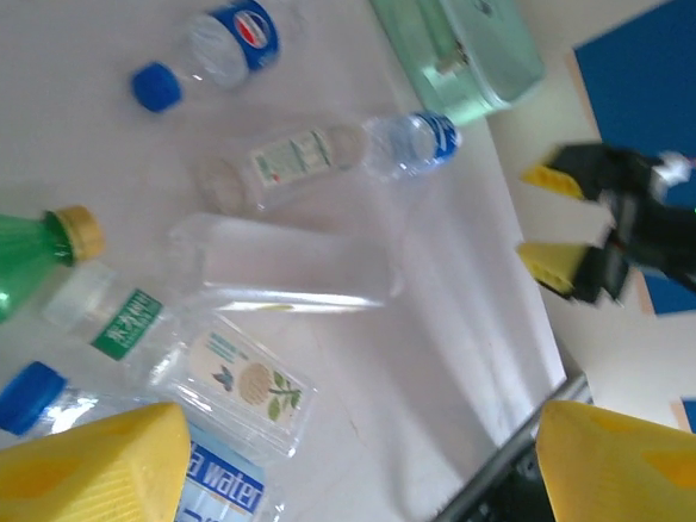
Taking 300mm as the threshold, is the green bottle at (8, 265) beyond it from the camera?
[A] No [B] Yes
[A] No
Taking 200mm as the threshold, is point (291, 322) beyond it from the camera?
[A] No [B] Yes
[B] Yes
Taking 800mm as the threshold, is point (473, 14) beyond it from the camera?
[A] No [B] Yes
[A] No
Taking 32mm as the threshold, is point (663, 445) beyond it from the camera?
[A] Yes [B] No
[A] Yes
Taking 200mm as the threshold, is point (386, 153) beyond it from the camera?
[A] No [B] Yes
[B] Yes
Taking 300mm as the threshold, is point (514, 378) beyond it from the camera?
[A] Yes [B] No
[A] Yes
